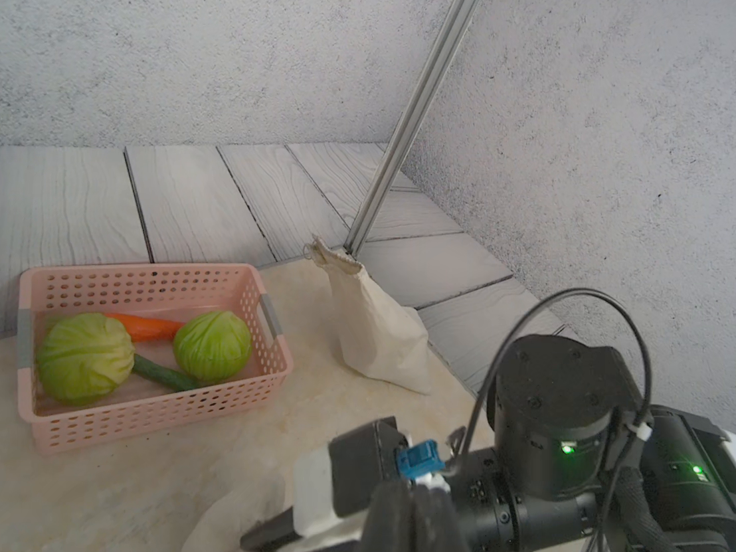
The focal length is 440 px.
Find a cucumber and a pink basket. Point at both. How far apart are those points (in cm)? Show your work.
Cucumber: pixel (149, 365), depth ≈ 57.9 cm
Pink basket: pixel (153, 291), depth ≈ 64.6 cm
Offset in the image plane ≈ 8.9 cm
Depth offset = 64.6 − 57.9 = 6.7 cm
Total distance = √(offset in the image plane² + depth offset²) = √(8.9² + 6.7²) = 11.1 cm
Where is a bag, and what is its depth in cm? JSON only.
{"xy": [379, 327], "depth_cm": 66.6}
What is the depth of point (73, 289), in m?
0.584
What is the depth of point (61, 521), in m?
0.452
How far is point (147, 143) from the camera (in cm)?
58.4
